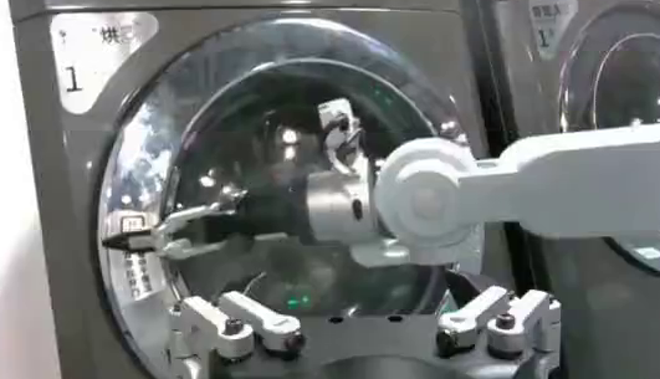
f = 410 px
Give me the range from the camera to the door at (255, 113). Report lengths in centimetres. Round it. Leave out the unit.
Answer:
58
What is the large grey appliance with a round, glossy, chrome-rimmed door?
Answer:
A front-loading laundry machine
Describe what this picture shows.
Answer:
A white robot arm with a gripper reaches in front of the round door of a grey front-loading laundry machine, with another similar machine at the right and more gripper parts at the bottom.
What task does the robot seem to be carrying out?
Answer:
It seems to be reaching for the laundry machine's door, perhaps to open or close it.
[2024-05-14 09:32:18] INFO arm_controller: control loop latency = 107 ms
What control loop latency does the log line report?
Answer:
107 ms
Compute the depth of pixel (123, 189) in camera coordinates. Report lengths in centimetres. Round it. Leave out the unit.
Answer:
49
